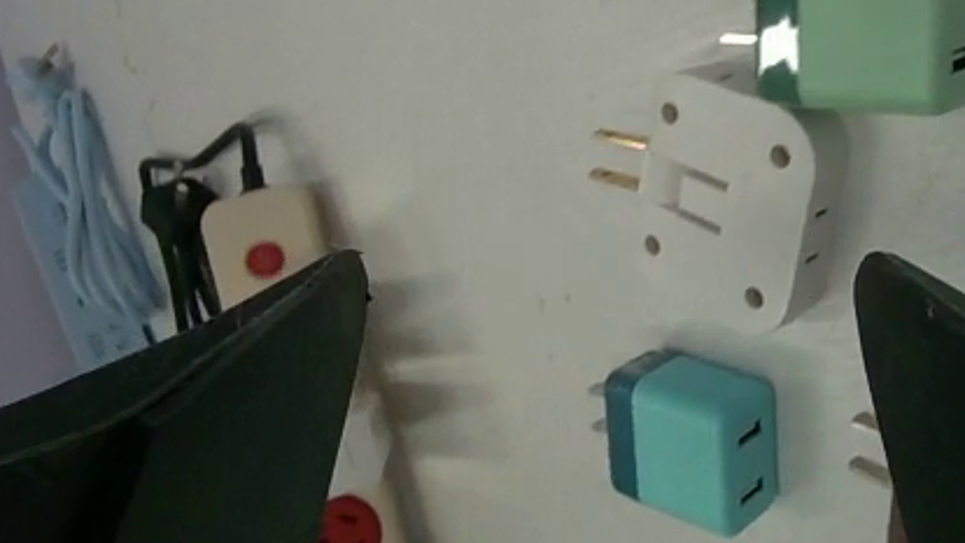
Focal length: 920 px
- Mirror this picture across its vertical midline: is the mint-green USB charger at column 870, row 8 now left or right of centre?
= left
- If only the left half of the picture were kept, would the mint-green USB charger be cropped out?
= yes
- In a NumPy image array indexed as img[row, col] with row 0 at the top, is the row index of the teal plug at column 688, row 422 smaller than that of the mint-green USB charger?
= no
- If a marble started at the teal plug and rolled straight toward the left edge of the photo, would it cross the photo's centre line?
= yes
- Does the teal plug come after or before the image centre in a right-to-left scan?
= before
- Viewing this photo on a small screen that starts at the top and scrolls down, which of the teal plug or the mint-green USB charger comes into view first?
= the mint-green USB charger
